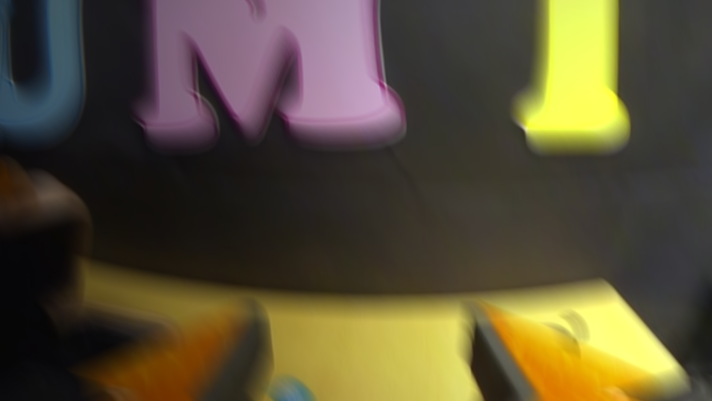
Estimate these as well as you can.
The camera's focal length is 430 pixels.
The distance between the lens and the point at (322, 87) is 49.0 cm.
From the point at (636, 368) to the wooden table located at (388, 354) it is 34.3 cm.
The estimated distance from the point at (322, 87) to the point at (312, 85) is 1.3 cm.
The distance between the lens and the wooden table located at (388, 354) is 54.8 cm.
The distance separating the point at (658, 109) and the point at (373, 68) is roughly 42.0 cm.
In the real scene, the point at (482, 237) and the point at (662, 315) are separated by 46.7 cm, point to point.
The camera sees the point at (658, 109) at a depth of 47.5 cm.
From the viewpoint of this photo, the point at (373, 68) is 47.7 cm away.
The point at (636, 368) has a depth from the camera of 41.8 cm.
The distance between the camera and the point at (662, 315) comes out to 62.8 cm.
